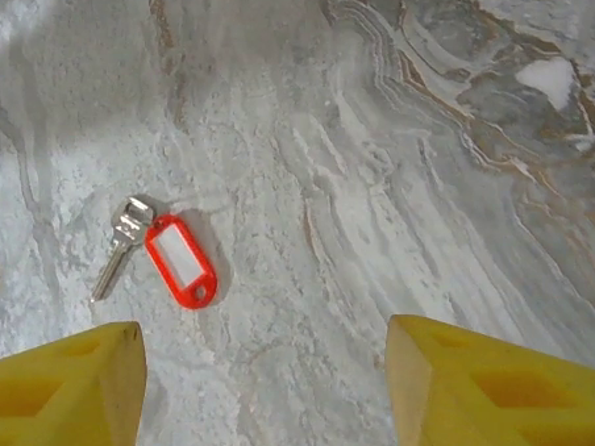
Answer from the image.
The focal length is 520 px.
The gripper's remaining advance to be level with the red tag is 12.6 centimeters.
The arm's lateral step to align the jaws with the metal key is 6.4 centimeters to the left.
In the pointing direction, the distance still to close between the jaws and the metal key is 14.7 centimeters.
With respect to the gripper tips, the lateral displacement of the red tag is 3.9 centimeters to the left.
